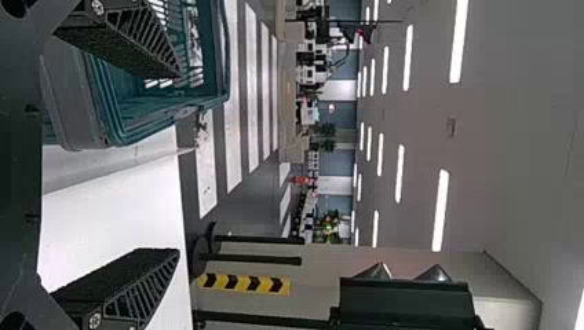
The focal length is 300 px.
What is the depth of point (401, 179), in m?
6.254
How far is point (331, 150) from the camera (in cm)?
1118.7
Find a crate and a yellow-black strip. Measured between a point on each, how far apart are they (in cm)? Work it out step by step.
Crate: pixel (112, 127), depth ≈ 22.0 cm
Yellow-black strip: pixel (232, 283), depth ≈ 246.8 cm
Offset across the image ≈ 109.0 cm
Depth offset = 246.8 - 22.0 = 224.8 cm
Distance = sqrt(offset across the image^2 + depth offset^2) = sqrt(109.0^2 + 224.8^2) = 249.8 cm
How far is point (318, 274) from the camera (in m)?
2.588
